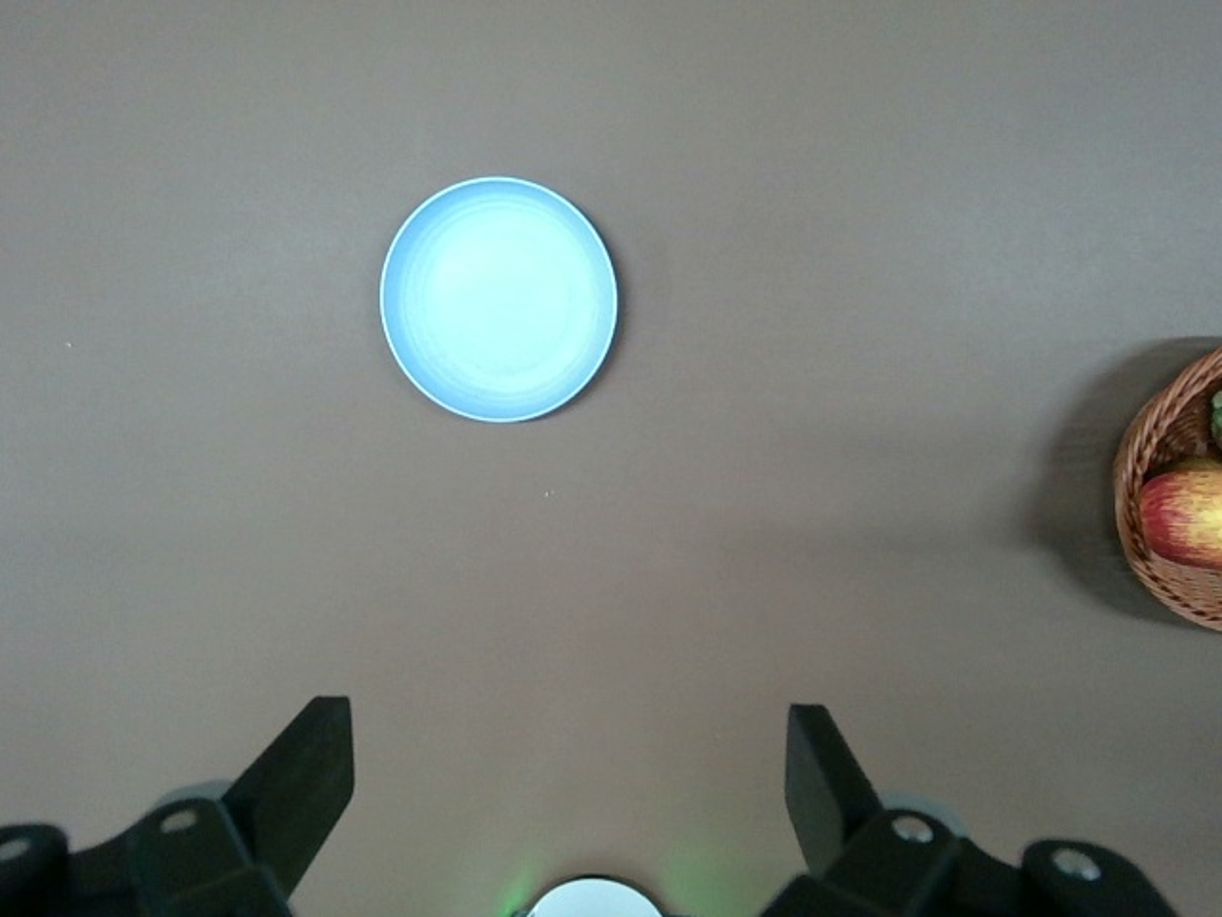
> The blue plate at <499, 277>: how wide? (in cm)
Looks like 20 cm.
> Can you tell how far the blue plate at <499, 277> is from the camera? (in cm)
63 cm or so.
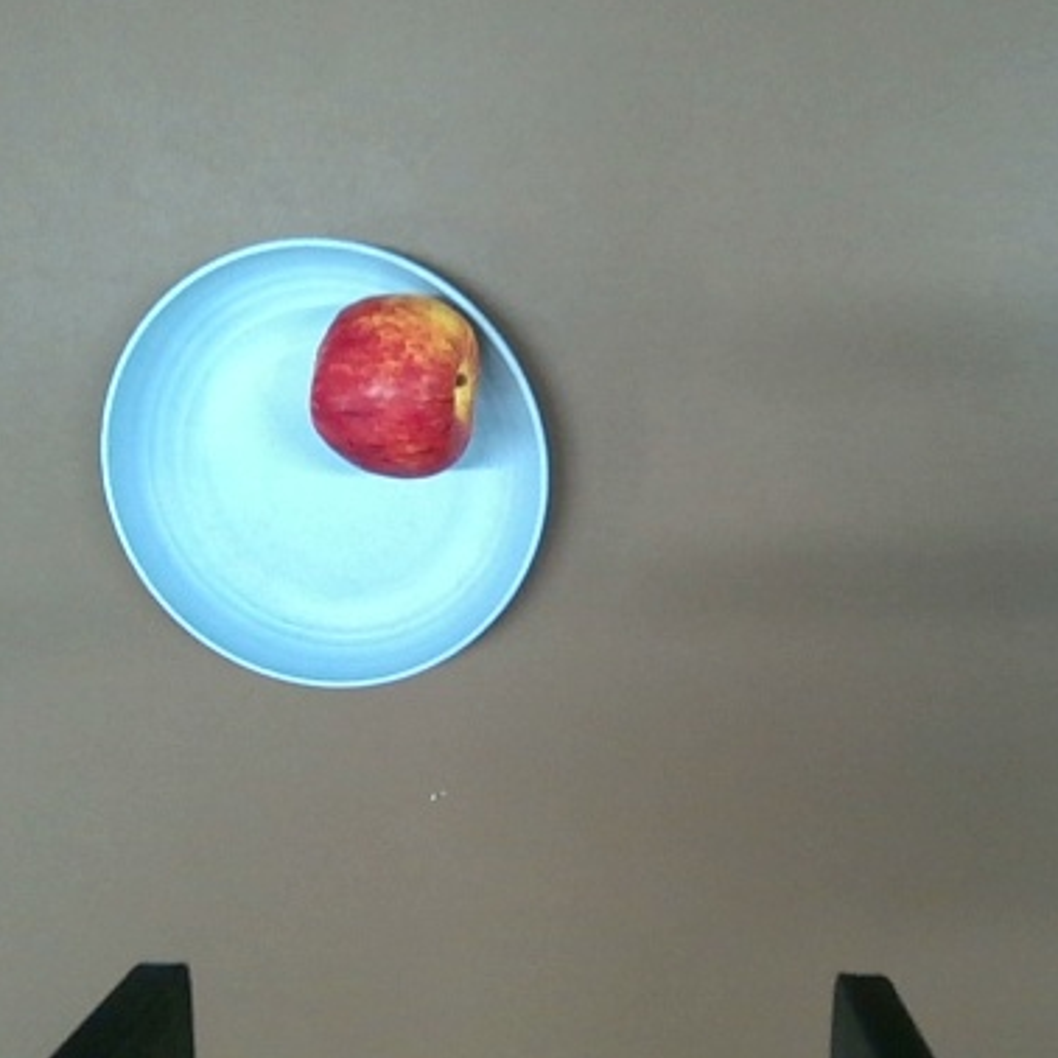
> The apple at <396, 373>: how wide? (in cm)
Looks like 6 cm.
> Can you tell how far the blue plate is from the camera? (in cm)
51 cm or so.
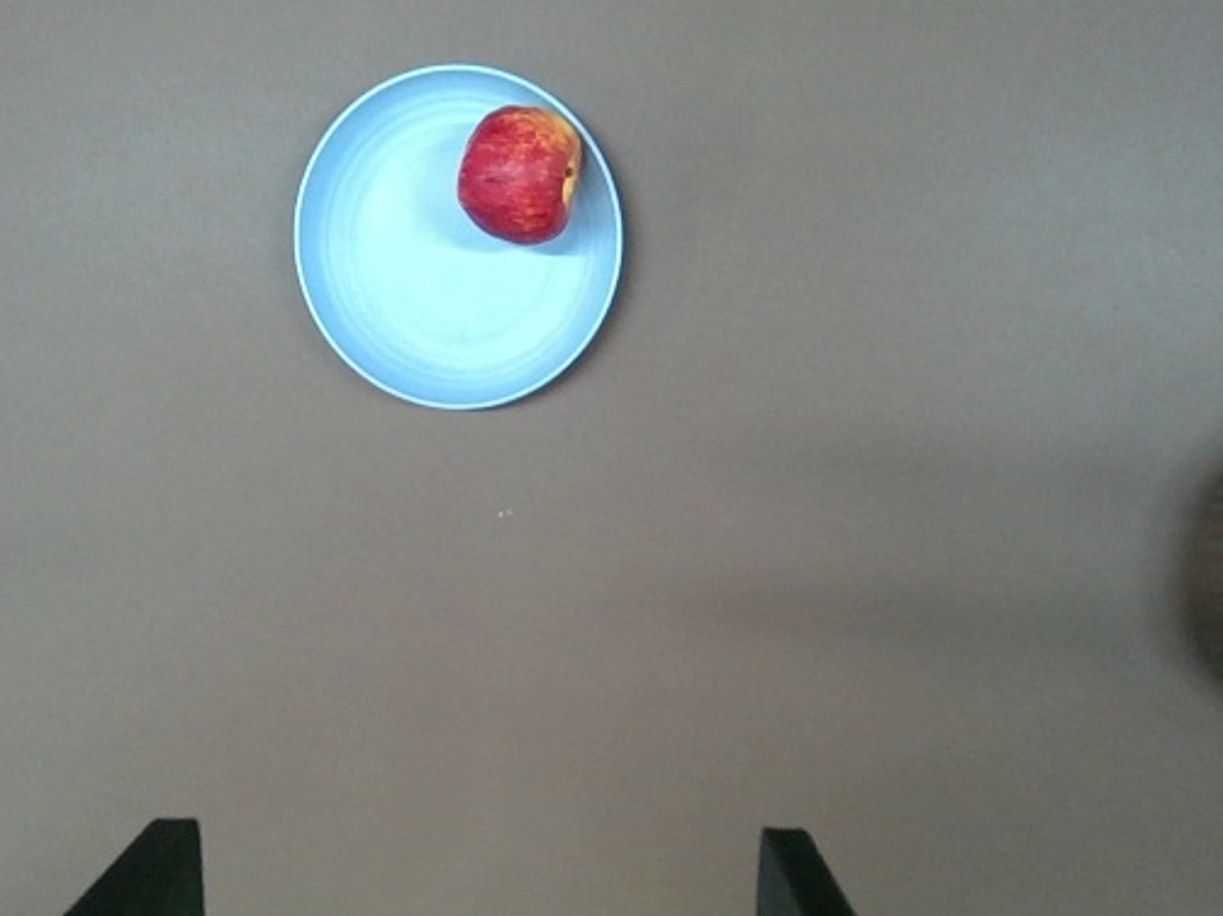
> Can you tell how far the blue plate is from the camera? (in cm)
59 cm or so.
